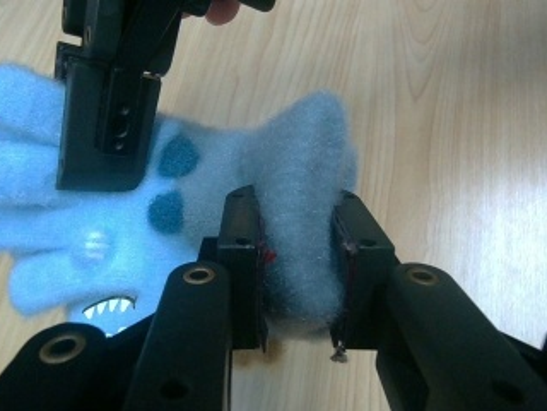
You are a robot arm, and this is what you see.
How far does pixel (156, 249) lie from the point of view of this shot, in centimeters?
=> 10.9 centimeters, roughly.
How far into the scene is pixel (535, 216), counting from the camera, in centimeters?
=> Approximately 19.9 centimeters.
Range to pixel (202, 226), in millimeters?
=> 102 millimeters from the camera.
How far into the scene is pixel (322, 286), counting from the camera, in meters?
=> I'd estimate 0.073 meters.
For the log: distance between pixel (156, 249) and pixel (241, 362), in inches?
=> Looks like 4.7 inches.
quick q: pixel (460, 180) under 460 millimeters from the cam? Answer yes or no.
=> yes
